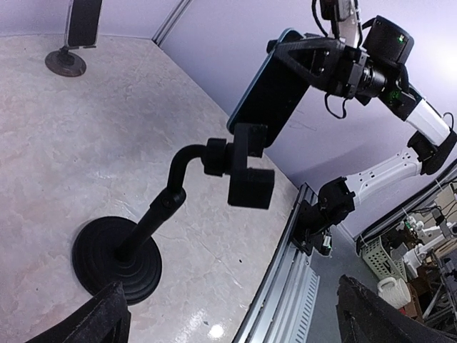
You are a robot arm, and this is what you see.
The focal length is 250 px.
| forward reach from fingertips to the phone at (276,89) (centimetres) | 22.9 |
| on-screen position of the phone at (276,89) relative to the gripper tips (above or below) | above |
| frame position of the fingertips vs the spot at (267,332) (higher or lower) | higher |
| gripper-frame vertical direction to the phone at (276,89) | up |
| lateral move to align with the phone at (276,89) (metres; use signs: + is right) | 0.055 |
